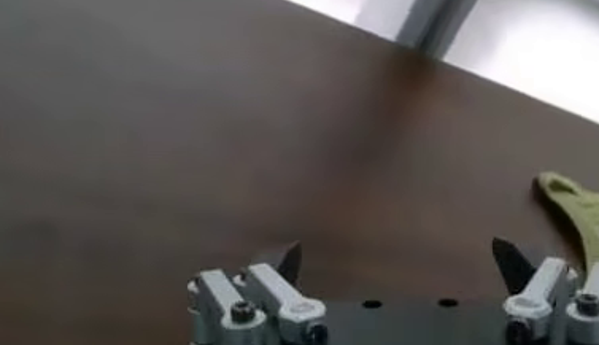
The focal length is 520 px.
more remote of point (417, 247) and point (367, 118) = point (367, 118)
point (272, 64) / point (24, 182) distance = 26.4 centimetres
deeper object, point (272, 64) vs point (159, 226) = point (272, 64)
